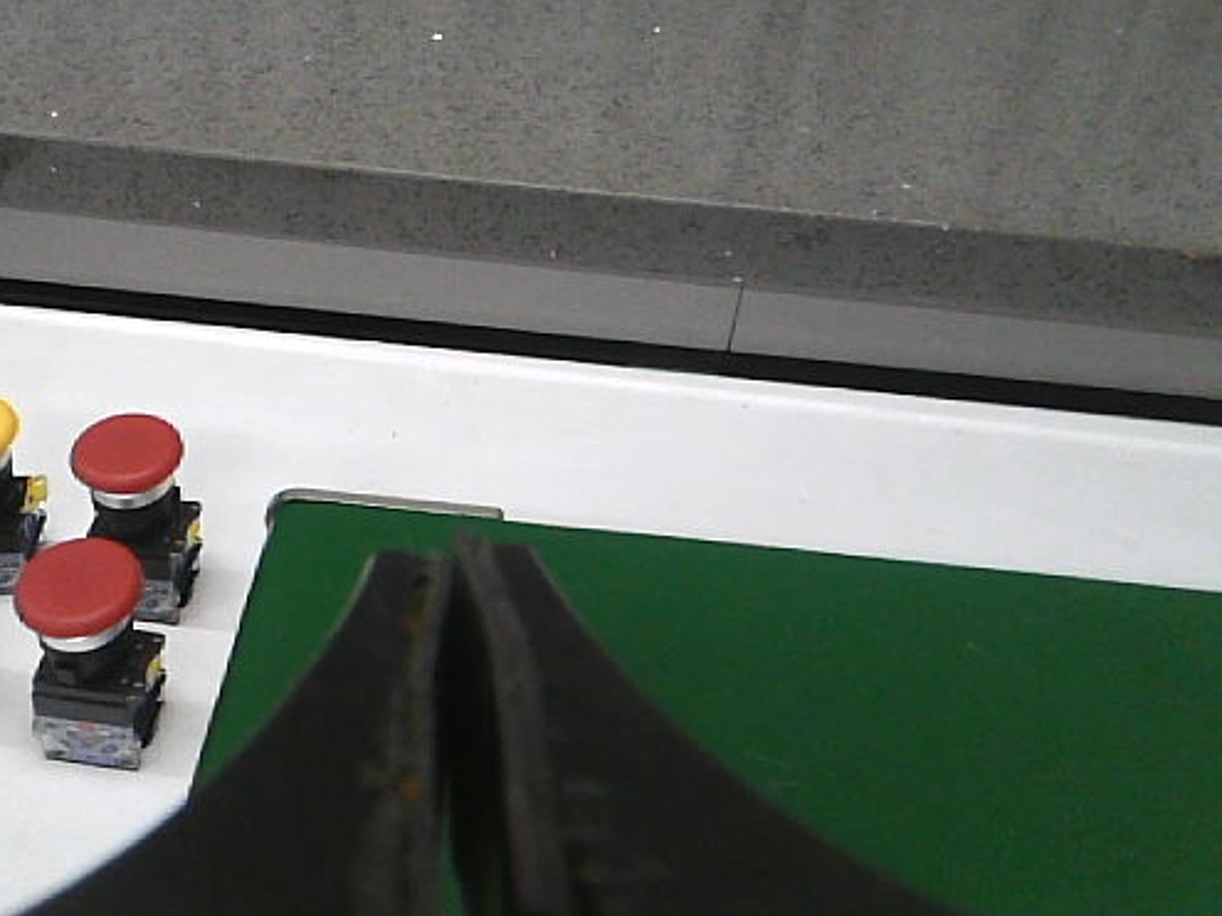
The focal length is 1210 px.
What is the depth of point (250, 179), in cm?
54.9
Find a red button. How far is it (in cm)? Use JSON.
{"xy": [82, 583], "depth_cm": 36.8}
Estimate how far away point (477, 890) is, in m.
0.090
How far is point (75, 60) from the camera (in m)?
0.611
